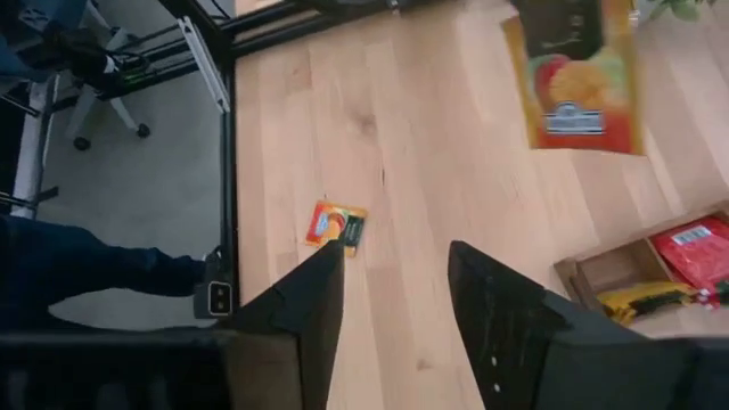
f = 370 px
### Is the box at pixel (623,263) leftward or rightward of the gripper?
right

### Robot, how far forward along the gripper's pointing direction is the box at pixel (623,263) from your fingertips? No need to be exact.
26 cm

